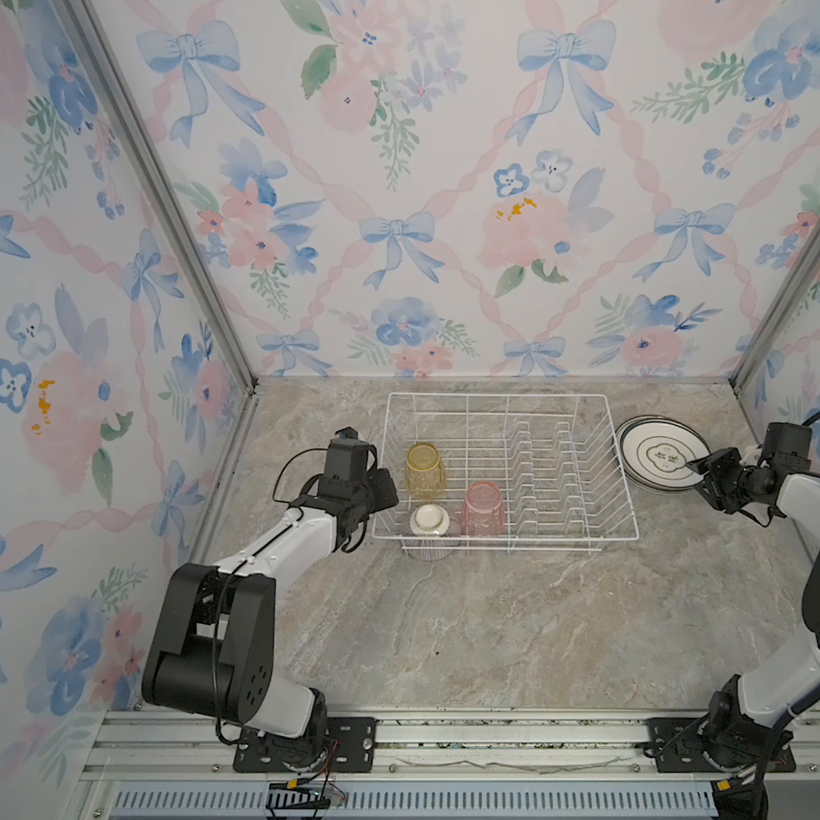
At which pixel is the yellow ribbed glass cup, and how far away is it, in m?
(425, 476), 0.946 m
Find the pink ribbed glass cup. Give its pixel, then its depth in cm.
(484, 511), 87.6 cm
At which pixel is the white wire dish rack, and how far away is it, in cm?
(487, 473), 106.3 cm
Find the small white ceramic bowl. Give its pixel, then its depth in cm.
(426, 519), 90.9 cm
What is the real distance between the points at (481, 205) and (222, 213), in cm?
47.9
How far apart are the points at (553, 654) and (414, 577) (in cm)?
26.8
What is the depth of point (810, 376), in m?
1.022
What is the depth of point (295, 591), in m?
0.904
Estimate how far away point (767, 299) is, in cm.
109.2
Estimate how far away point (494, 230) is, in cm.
97.8
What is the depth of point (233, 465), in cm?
109.9
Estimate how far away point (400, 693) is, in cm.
80.5
